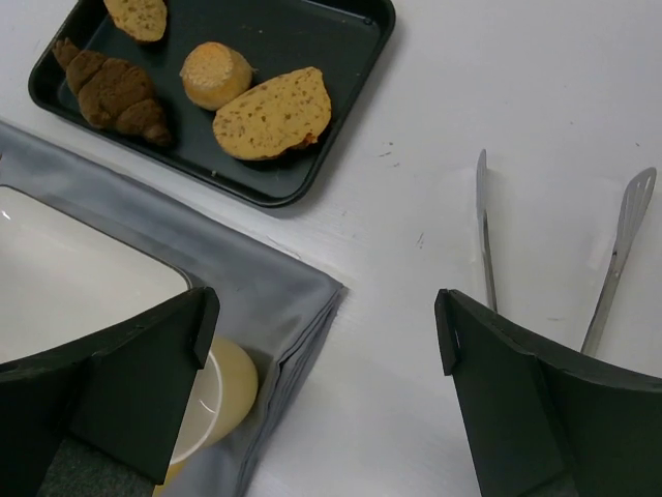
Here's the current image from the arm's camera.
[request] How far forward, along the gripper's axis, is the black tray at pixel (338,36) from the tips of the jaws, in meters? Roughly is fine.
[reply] 0.34 m
